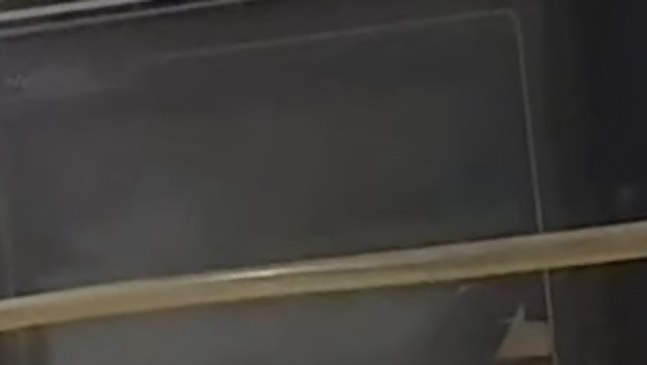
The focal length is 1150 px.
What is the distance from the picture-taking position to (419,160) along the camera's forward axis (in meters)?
0.347

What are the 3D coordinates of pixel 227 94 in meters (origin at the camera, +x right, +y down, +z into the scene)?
(-0.030, -0.027, 0.365)

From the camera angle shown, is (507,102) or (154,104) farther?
(154,104)

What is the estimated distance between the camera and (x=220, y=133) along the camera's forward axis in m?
0.366

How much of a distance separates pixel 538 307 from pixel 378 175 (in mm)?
63

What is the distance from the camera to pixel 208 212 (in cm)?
36.7

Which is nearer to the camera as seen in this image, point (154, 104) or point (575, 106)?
point (575, 106)

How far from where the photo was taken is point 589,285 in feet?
1.116

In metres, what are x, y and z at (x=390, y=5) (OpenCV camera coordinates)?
(0.020, -0.053, 0.348)

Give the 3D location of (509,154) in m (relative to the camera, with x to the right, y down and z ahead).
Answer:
(0.055, -0.008, 0.336)

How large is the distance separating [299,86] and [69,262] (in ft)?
0.303

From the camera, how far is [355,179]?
0.354m

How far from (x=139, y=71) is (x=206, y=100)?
2.2 centimetres

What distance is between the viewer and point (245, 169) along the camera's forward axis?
365 mm

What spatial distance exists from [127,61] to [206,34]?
26 millimetres

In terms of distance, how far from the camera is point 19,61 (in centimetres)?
37.4

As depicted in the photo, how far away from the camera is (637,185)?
0.334 m

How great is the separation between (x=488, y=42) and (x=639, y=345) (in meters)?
0.103

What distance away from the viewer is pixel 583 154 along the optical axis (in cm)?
33.5

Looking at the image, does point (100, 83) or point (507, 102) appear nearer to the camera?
point (507, 102)

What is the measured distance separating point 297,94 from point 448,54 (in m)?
0.050
